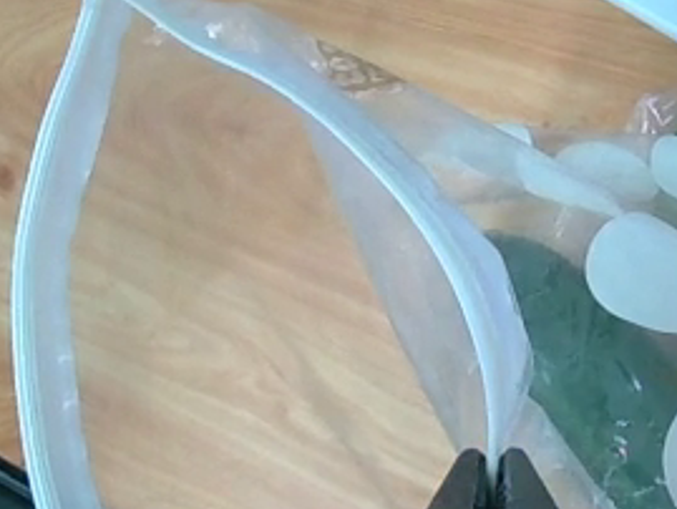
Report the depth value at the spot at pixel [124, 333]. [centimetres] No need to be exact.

43 centimetres.

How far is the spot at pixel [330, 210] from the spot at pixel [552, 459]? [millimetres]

251 millimetres.

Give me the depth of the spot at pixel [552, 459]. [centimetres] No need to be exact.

14 centimetres.

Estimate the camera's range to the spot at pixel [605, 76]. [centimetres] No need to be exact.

34 centimetres.

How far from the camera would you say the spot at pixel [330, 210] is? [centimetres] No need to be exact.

39 centimetres.

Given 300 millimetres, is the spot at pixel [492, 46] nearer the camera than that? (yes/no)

No.

